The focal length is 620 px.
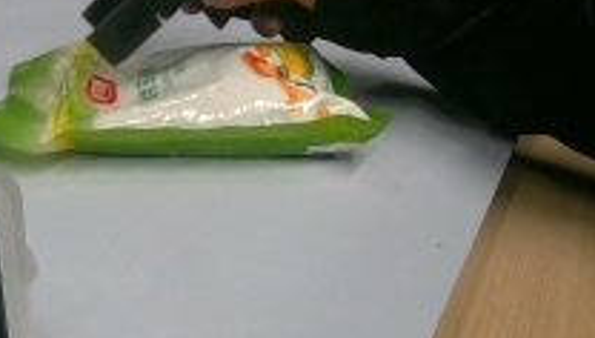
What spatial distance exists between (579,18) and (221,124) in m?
0.203

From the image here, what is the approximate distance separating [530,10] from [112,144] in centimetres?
24.5

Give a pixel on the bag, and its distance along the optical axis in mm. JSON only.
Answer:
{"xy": [193, 104], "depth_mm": 333}

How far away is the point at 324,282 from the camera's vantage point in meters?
0.264

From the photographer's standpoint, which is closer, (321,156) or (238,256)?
(238,256)

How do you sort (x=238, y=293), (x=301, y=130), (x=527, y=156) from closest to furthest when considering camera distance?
(x=238, y=293)
(x=301, y=130)
(x=527, y=156)

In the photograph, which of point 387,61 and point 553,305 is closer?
point 553,305

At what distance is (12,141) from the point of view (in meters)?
0.304

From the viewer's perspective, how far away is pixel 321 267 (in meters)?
0.272

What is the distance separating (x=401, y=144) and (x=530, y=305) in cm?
13.4

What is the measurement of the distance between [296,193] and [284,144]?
3.2 centimetres

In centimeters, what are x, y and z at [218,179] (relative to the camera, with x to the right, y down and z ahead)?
(-4.2, 0.6, 32.9)

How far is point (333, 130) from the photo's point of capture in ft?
1.142

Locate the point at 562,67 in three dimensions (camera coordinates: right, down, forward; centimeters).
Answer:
(14.9, -5.6, 37.2)

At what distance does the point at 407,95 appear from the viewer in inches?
18.71

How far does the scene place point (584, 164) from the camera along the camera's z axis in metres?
0.461

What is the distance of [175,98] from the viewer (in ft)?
1.106

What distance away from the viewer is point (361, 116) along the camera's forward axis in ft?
1.165
